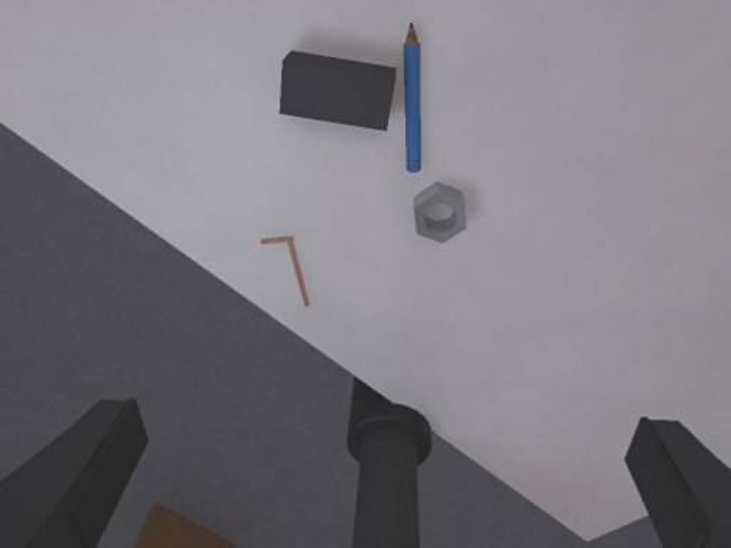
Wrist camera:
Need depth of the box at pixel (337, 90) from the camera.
34.5 cm
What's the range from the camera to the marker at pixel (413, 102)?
36.8 cm
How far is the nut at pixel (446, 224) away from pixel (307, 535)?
216.3 cm
